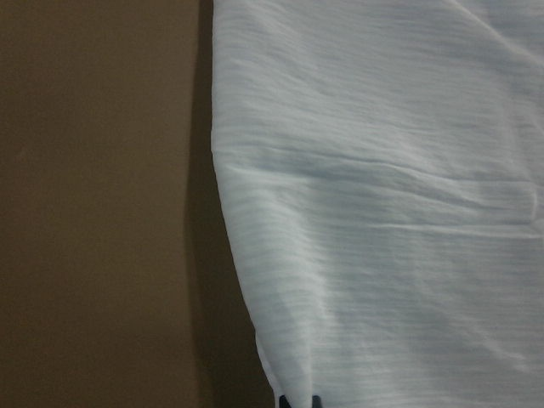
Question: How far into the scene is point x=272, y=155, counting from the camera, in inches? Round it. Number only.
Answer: 8

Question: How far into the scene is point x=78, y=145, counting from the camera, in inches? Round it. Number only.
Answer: 7

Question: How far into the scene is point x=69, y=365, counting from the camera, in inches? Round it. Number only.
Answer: 6

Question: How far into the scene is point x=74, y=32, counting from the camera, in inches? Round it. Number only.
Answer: 8

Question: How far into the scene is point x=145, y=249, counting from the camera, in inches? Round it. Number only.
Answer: 7

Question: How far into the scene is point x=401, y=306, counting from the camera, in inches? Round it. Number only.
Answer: 8

